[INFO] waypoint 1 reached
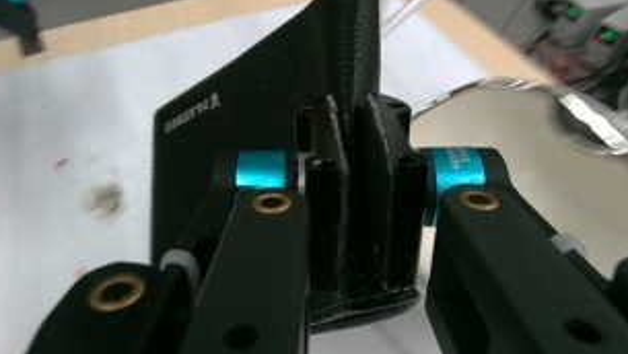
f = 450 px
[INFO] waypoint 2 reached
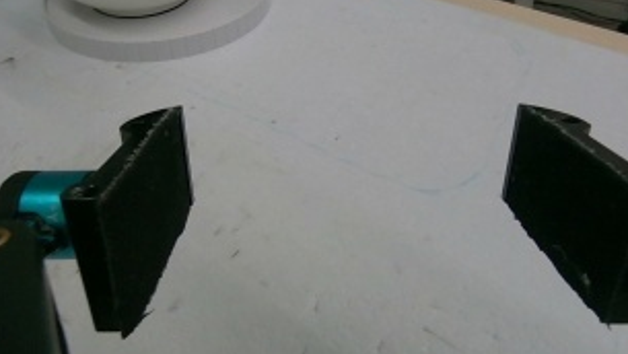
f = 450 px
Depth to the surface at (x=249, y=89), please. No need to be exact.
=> 11 in.
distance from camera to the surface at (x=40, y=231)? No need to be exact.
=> 3 in.
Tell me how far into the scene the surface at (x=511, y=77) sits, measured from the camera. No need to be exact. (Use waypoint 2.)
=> 11 in.
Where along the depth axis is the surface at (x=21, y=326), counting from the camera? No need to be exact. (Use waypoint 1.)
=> 10 in.
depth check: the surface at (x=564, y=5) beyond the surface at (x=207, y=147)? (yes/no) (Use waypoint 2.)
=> Yes.
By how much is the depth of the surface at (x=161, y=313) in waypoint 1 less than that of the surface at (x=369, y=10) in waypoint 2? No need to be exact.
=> 11 in.
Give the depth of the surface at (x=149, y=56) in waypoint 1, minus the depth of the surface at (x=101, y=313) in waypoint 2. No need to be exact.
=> 13 in.
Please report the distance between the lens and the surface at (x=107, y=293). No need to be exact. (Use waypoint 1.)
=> 2 in.
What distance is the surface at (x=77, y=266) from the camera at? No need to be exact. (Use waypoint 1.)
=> 11 in.
